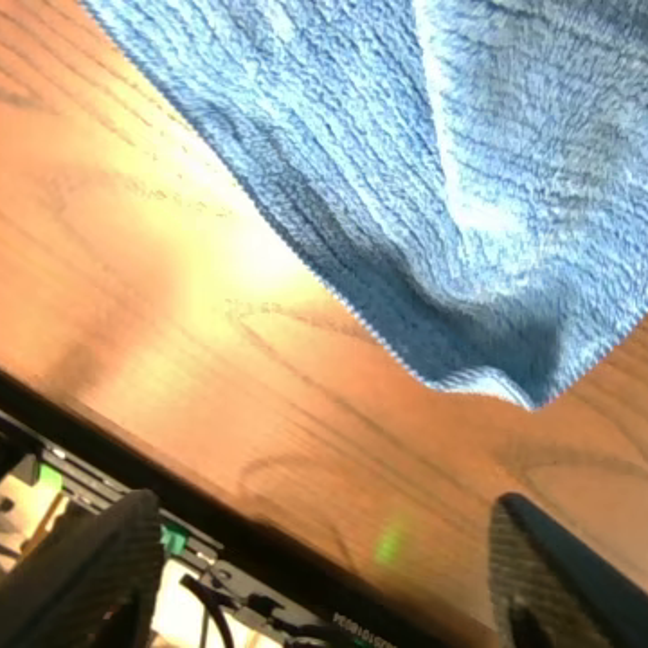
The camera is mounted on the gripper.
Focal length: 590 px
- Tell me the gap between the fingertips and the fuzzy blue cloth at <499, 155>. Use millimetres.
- 125 mm
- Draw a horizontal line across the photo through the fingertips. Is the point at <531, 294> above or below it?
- above
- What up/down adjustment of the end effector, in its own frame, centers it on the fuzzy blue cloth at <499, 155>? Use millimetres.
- up by 44 mm
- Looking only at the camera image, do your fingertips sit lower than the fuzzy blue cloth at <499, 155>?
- yes
